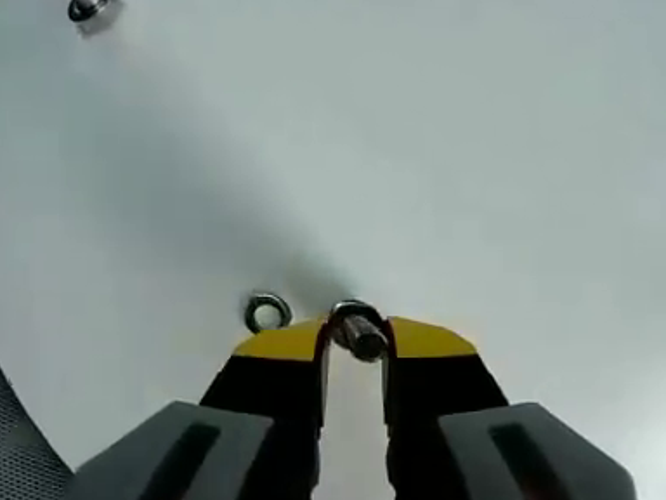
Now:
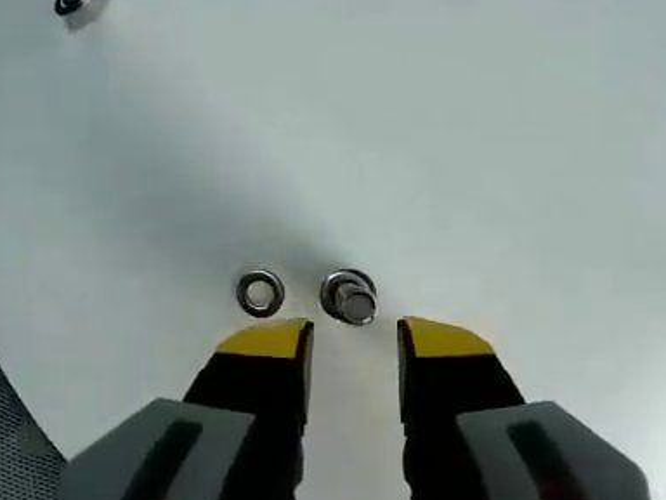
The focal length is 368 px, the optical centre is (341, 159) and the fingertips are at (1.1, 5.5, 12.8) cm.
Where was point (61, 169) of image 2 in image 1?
[70, 177]
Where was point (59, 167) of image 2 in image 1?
[68, 175]
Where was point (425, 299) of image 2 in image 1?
[417, 306]
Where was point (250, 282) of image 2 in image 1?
[257, 305]
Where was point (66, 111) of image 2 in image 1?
[77, 120]
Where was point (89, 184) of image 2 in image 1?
[98, 195]
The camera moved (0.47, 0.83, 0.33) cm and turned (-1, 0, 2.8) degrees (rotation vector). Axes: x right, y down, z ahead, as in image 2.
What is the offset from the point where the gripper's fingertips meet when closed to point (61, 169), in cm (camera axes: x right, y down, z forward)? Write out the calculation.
In image 1: (70, 177)
Lens distortion: too large to triangulate
Estimated depth ≈ 14.9 cm
Right of the camera ≈ -14.4 cm
Down from the camera ≈ 0.5 cm
From the fingertips = (right, down, depth) − fingertips = (-14.4, 0.5, 14.9) − (1.1, 5.5, 12.8) = (-15.5, -5.0, 2.1) cm
If I closed now, would that point be between the fingertips? no
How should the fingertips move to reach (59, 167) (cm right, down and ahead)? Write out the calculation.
In image 1: (68, 175)
Lens distortion: too large to triangulate
Estimated depth ≈ 14.9 cm
Right of the camera ≈ -14.6 cm
Down from the camera ≈ 0.4 cm
From the fingertips = (right, down, depth) − fingertips = (-14.6, 0.4, 14.9) − (1.1, 5.5, 12.8) = (-15.7, -5.1, 2.1) cm
If I closed now, would that point be between the fingertips? no
